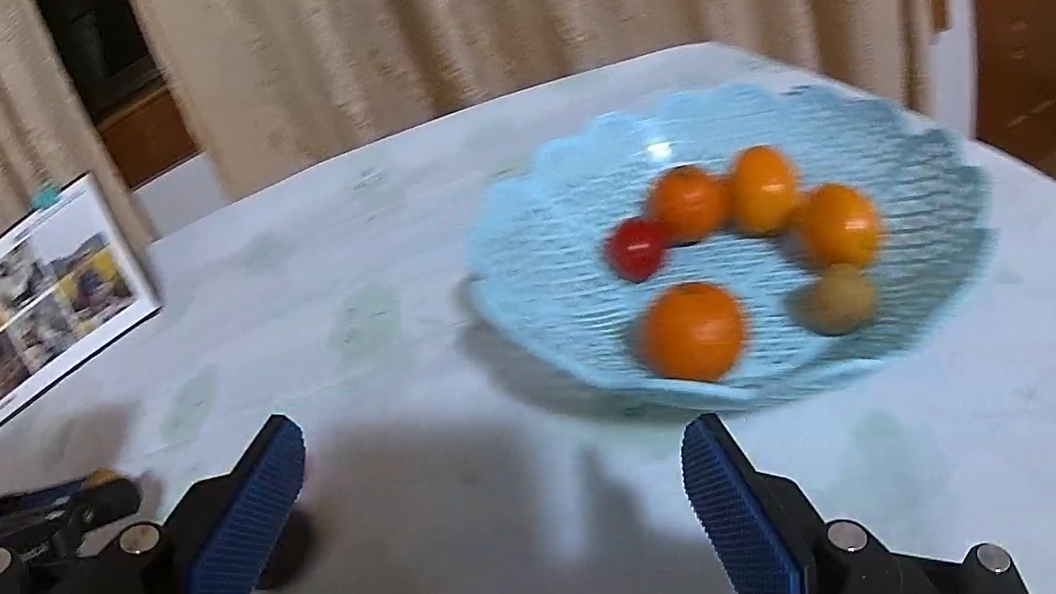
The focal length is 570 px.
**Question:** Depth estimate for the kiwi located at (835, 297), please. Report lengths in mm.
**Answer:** About 180 mm.

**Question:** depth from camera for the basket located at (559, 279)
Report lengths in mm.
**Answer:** About 249 mm.

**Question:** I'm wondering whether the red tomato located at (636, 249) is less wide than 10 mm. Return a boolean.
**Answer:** False

